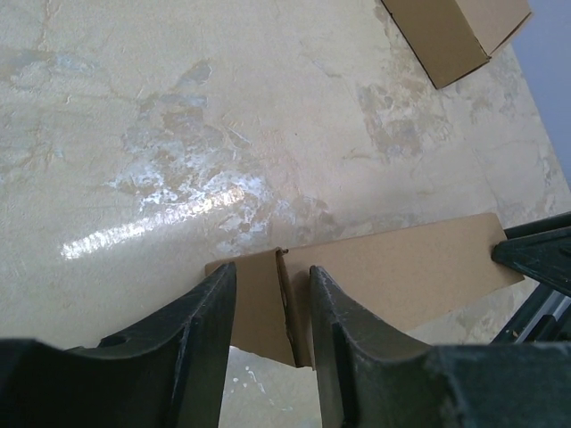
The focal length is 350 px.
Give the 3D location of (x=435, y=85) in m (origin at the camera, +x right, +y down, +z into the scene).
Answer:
(0.169, -0.154, 0.402)

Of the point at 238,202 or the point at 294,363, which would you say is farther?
the point at 238,202

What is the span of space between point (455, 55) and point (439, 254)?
277 millimetres

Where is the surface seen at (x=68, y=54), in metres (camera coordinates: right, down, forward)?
(-0.134, -0.098, 0.207)

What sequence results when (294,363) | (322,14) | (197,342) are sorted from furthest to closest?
(322,14) → (294,363) → (197,342)

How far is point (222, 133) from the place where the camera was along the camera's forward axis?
0.250 metres

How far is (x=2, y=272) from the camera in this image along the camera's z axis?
0.171 metres

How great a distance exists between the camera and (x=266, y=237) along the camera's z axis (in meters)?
0.251

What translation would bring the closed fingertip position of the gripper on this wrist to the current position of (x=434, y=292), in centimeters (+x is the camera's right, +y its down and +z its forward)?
(8.5, 1.7, 3.8)

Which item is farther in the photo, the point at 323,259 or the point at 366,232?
the point at 366,232

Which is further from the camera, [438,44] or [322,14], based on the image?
[438,44]

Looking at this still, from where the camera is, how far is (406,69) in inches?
15.10

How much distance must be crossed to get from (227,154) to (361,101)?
6.18 inches

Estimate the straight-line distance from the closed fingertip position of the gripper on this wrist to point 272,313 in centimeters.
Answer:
2.0

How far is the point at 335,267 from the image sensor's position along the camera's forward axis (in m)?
0.160

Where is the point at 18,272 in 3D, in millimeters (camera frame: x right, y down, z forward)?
(-138, 28, 174)

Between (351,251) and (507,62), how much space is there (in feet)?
1.732

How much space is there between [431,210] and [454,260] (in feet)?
0.531

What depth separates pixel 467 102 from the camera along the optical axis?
0.438 meters

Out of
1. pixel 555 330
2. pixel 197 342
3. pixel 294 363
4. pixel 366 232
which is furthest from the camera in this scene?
pixel 555 330

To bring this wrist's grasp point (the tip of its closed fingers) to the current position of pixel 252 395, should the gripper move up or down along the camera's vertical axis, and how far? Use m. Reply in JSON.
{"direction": "down", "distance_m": 0.091}

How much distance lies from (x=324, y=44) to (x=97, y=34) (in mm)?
192

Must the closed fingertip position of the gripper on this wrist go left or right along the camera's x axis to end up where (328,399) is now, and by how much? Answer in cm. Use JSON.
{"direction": "right", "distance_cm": 1.7}

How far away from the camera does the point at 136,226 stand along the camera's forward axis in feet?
0.682

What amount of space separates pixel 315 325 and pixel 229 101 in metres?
0.195

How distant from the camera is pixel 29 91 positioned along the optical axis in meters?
0.193

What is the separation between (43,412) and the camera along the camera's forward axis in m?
0.037
